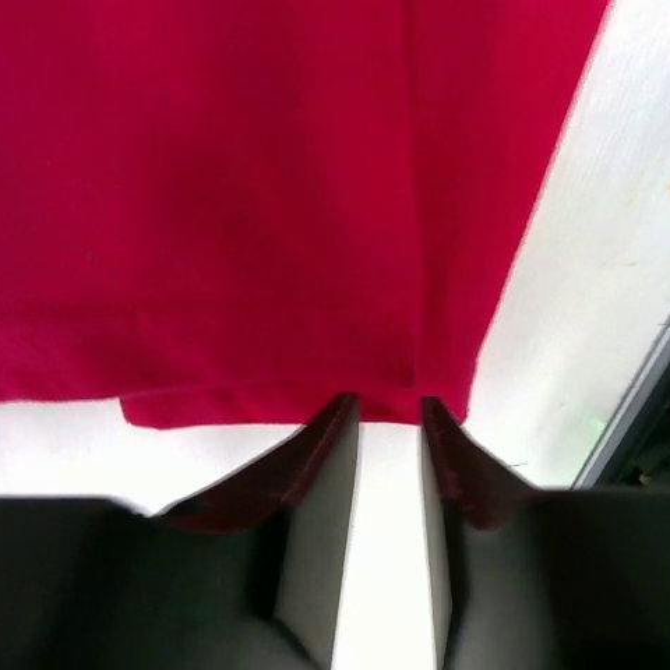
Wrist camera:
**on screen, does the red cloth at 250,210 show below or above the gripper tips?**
above

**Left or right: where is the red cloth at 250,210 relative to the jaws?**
left

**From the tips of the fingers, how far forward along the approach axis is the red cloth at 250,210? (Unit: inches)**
1.0

